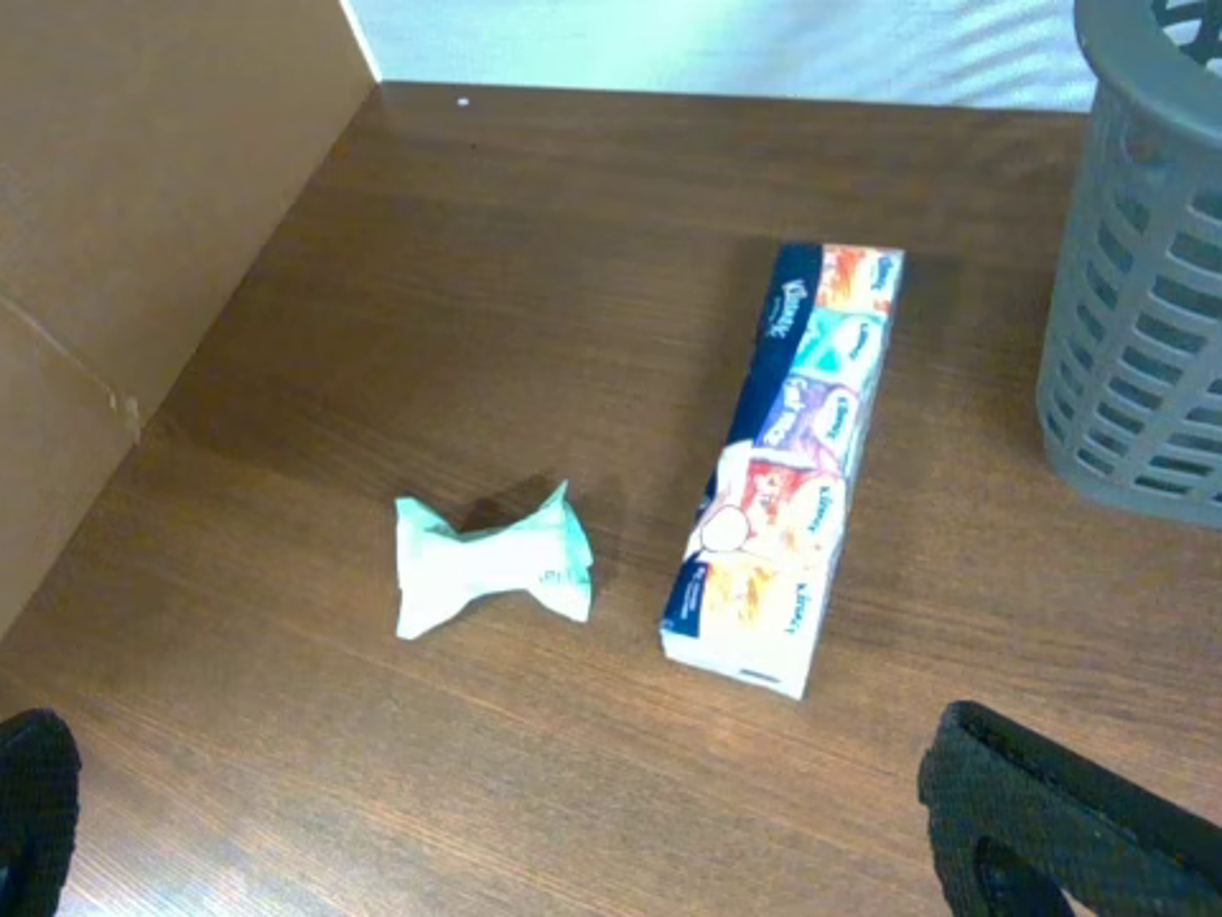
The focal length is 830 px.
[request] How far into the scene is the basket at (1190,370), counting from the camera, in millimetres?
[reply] 307 millimetres
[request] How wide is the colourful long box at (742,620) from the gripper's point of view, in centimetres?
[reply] 6.7 centimetres
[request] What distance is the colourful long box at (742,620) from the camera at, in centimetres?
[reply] 40.5 centimetres
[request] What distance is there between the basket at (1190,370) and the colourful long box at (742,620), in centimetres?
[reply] 20.7 centimetres
